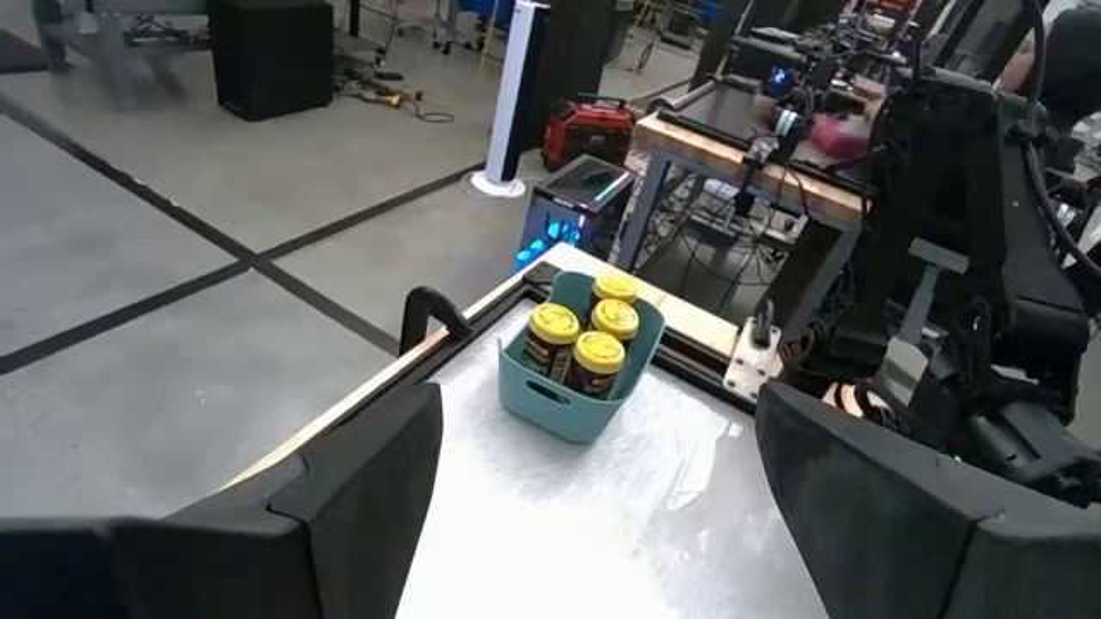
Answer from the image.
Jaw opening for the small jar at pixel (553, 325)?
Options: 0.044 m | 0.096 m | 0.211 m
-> 0.044 m
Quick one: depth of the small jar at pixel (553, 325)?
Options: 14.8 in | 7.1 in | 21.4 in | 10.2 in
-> 21.4 in
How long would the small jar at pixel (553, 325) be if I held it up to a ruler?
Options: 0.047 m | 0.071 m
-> 0.071 m
